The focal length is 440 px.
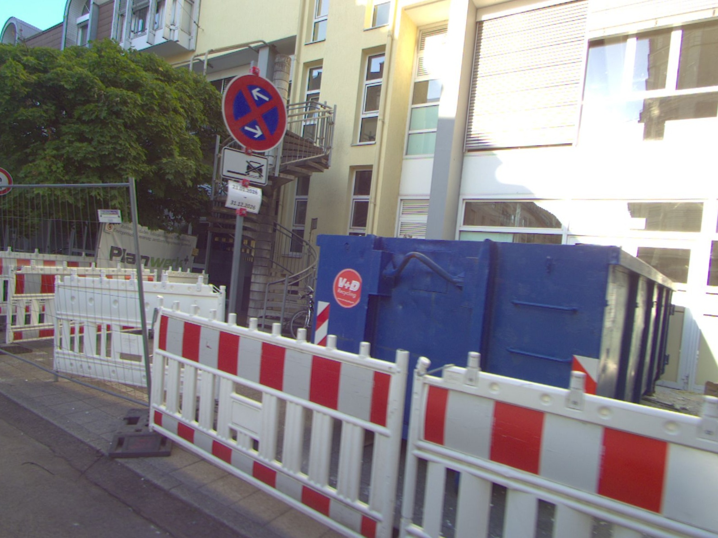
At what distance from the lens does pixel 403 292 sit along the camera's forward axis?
3.62 meters

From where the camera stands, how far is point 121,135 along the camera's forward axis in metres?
7.09

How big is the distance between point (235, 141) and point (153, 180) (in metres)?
5.18

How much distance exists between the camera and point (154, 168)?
7601 mm

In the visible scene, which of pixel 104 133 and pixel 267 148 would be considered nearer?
pixel 267 148

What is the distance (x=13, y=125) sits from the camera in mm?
7374

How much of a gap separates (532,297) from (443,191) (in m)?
7.29

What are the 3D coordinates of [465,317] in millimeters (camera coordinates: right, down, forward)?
(780, 348, 3298)

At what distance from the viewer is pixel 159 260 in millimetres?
9287

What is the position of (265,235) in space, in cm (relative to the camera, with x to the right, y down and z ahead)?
(-201, -69, 944)

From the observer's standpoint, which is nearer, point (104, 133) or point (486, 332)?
point (486, 332)

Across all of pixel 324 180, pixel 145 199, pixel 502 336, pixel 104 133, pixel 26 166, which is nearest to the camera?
pixel 502 336

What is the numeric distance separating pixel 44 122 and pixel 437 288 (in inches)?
333

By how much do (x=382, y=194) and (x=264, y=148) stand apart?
7213 millimetres

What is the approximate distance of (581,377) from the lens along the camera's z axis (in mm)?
2737

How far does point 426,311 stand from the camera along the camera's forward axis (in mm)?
3470

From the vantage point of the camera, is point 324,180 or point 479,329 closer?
point 479,329

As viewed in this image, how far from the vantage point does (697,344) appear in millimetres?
8151

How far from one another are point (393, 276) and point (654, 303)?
10.0 ft

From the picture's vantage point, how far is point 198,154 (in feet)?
27.8

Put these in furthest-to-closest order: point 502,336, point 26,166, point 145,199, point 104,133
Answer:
1. point 145,199
2. point 26,166
3. point 104,133
4. point 502,336

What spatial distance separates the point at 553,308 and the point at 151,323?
3.43 m

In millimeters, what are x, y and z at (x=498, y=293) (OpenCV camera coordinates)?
(971, 169, 3143)
